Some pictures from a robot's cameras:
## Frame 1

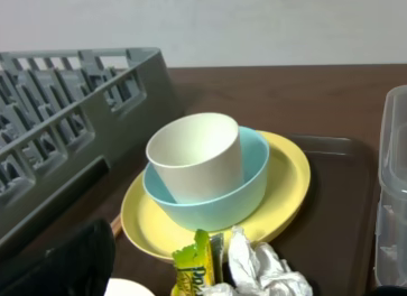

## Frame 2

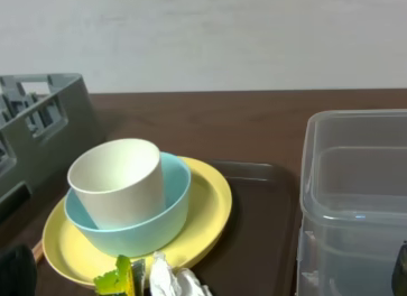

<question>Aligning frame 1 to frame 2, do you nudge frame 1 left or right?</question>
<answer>left</answer>
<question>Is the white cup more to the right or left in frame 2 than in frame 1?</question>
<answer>left</answer>
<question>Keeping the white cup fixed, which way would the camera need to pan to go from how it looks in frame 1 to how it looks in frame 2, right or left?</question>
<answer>right</answer>
